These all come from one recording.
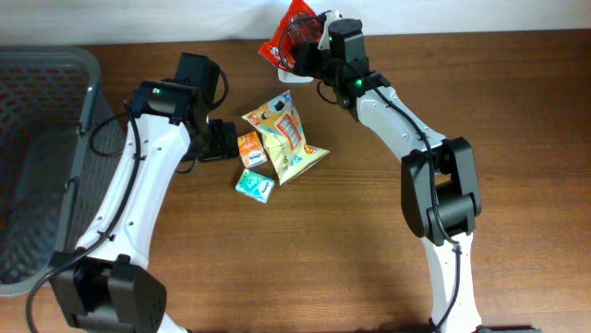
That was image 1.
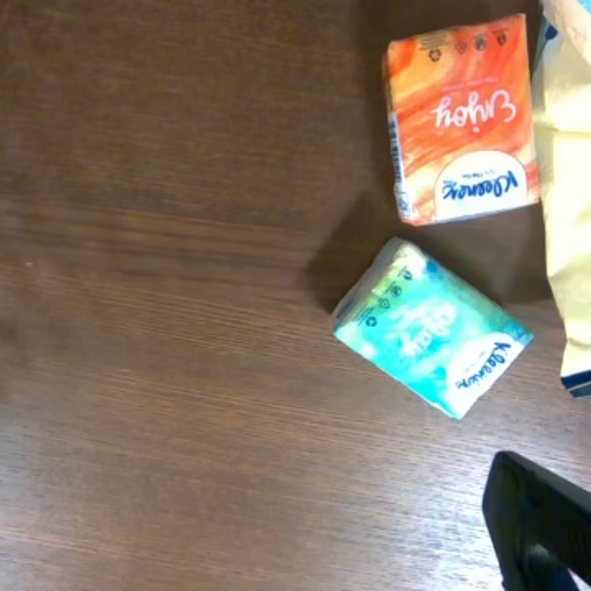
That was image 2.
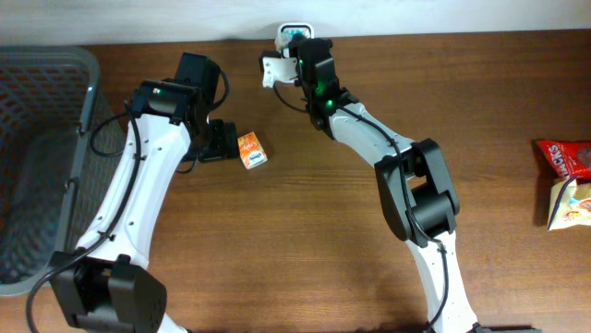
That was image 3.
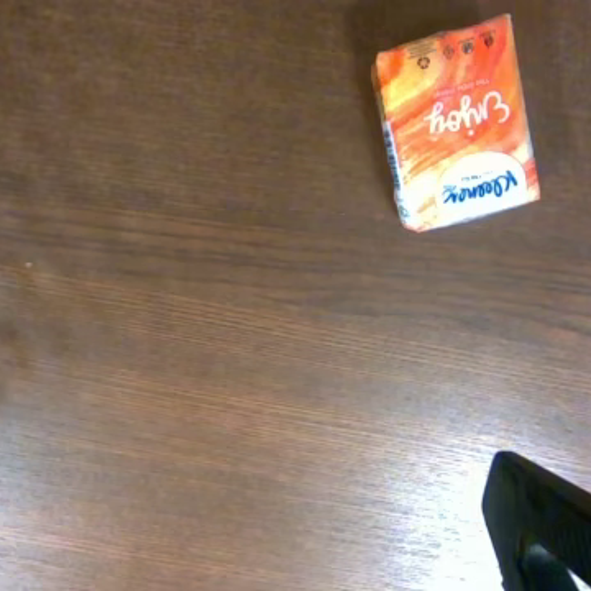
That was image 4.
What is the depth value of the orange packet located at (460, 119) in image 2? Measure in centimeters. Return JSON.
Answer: {"result_cm": 21.3}
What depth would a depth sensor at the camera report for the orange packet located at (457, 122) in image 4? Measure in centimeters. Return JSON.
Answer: {"result_cm": 21.4}
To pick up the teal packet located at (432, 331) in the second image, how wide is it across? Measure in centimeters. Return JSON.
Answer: {"result_cm": 5.3}
